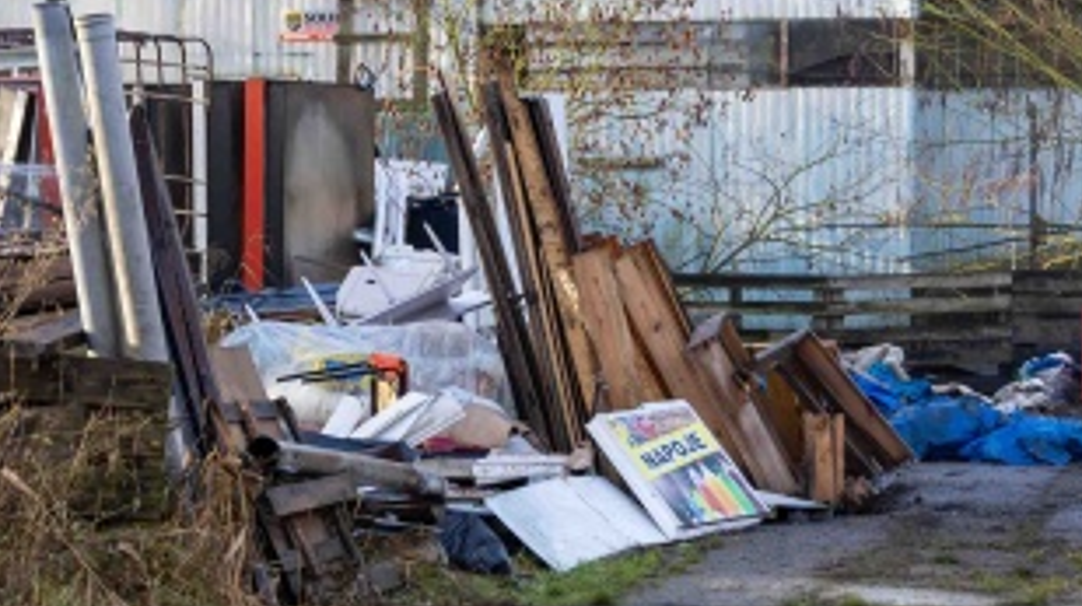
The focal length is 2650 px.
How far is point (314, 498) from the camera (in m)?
10.688
